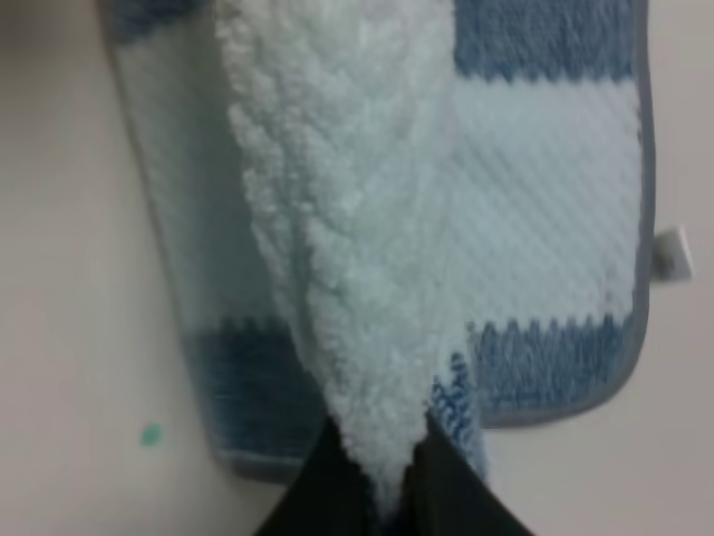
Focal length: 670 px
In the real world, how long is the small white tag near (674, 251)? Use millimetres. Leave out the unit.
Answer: 19
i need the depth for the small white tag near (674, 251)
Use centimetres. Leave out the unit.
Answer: 24.6
